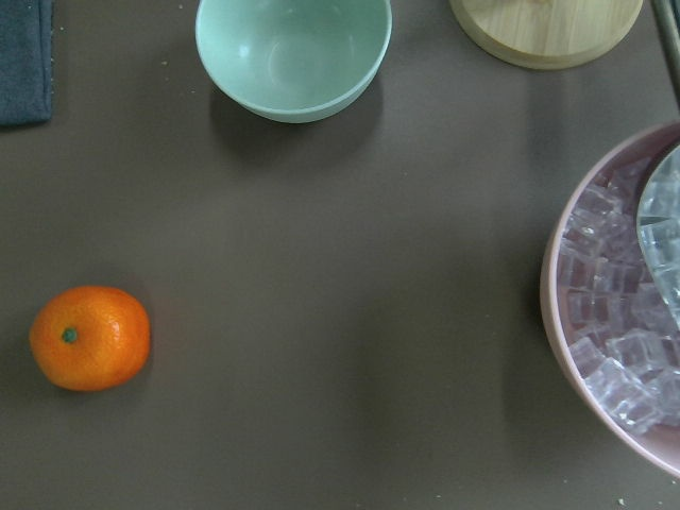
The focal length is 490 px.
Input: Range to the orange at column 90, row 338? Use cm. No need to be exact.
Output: 32 centimeters
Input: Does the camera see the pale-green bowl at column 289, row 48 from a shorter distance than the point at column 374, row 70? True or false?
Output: False
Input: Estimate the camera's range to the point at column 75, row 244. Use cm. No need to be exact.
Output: 38 centimeters
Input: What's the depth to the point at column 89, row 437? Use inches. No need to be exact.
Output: 14 inches
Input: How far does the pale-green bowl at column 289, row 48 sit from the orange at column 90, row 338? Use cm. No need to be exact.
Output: 26 centimeters
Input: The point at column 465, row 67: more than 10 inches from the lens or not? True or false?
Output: True
